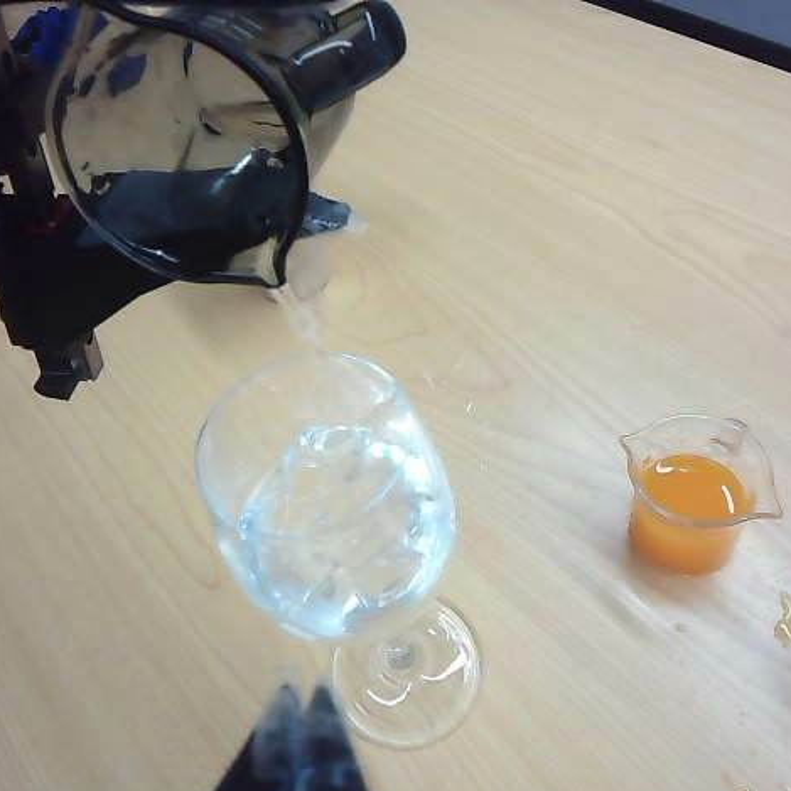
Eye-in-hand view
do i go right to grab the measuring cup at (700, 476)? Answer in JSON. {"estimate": true}
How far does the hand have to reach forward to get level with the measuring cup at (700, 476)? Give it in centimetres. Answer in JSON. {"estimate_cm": 23.4}
